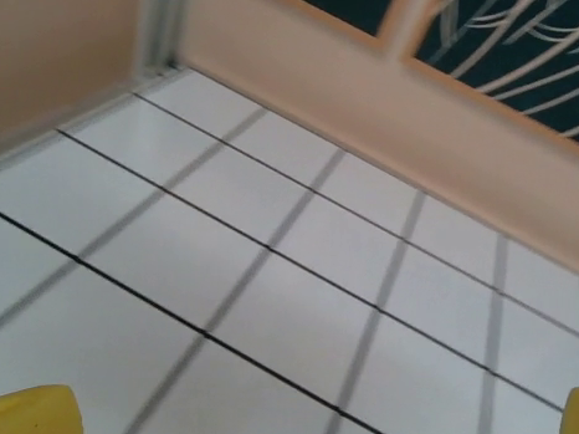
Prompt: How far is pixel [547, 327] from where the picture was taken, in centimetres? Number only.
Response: 43.6

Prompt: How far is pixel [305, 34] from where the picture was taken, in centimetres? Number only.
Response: 54.7

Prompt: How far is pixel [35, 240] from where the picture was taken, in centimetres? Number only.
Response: 33.8

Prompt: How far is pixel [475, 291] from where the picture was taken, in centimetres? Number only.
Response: 44.2

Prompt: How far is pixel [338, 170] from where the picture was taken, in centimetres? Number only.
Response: 52.0

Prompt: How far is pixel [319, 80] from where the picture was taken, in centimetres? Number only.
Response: 56.3

